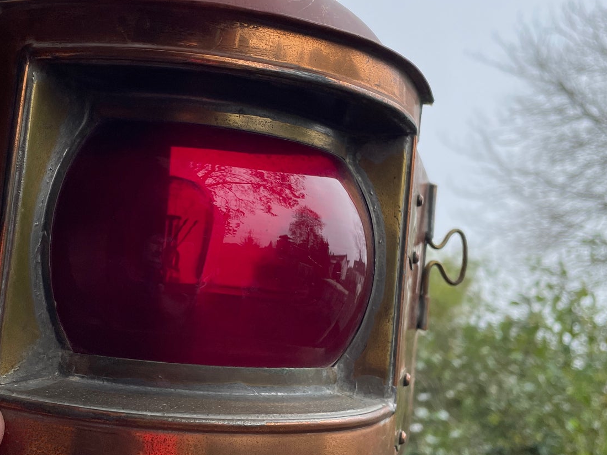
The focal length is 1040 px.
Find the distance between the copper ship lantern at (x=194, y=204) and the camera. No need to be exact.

12 in

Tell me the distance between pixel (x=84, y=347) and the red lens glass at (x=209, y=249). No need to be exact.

2 in

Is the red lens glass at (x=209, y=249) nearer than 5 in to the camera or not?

no

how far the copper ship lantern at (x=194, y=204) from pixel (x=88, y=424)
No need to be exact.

3 in

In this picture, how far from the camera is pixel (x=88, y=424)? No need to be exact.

11 in

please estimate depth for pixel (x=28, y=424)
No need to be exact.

11 in

